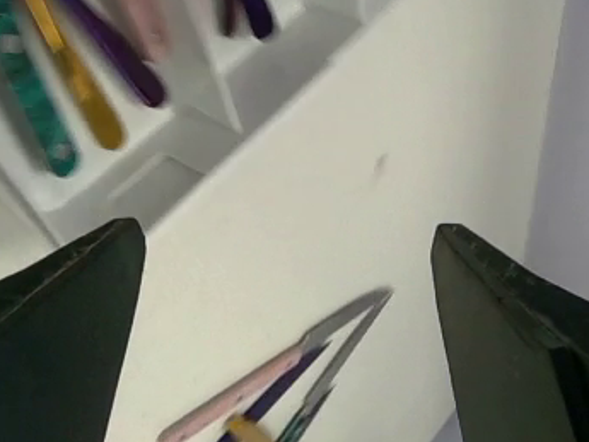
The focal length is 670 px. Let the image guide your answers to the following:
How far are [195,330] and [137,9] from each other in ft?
0.630

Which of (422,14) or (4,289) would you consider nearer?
(4,289)

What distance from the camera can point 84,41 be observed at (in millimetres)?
228

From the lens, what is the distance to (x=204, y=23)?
0.254 metres

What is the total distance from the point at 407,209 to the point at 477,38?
0.438 feet

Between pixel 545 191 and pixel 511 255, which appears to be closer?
pixel 511 255

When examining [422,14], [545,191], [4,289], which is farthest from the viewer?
[545,191]

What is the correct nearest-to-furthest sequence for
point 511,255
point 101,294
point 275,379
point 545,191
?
1. point 101,294
2. point 275,379
3. point 511,255
4. point 545,191

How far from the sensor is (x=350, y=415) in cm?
60.4

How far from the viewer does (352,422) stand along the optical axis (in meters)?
0.614

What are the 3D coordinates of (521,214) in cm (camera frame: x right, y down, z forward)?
(24.6, -0.8, 71.6)

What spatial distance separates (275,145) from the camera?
1.131 ft

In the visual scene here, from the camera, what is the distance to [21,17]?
206 mm

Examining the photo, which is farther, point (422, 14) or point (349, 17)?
point (422, 14)

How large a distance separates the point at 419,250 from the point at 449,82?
0.153 m

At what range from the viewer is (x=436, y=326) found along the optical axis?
2.186 ft

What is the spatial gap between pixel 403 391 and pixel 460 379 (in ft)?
1.898

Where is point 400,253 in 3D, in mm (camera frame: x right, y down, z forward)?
(83, 24, 523)

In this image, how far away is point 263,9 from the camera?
10.58 inches

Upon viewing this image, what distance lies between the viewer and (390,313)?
562 mm

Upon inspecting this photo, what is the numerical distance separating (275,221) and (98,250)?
0.831ft

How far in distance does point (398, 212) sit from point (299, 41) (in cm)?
22.5

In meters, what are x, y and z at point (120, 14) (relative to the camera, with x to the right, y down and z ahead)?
(-0.060, -0.072, 0.228)
